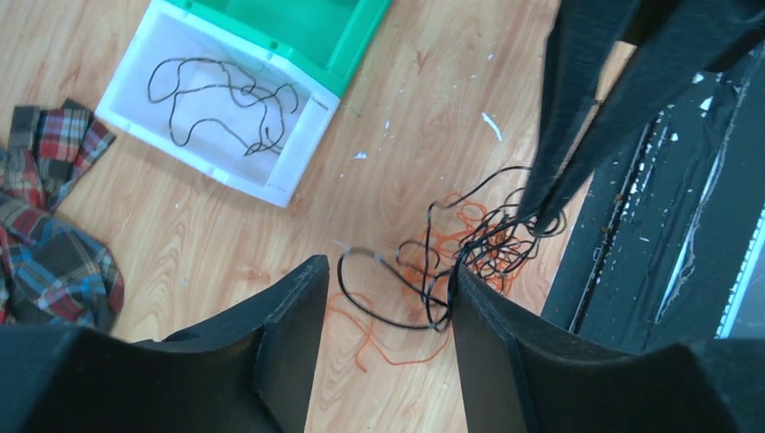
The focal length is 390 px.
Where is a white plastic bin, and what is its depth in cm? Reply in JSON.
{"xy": [173, 35], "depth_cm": 36.8}
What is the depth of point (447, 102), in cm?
39.9
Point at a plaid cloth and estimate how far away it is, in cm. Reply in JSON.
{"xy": [62, 286], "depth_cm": 40.2}
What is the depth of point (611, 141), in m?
0.11
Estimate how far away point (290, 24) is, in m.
0.41
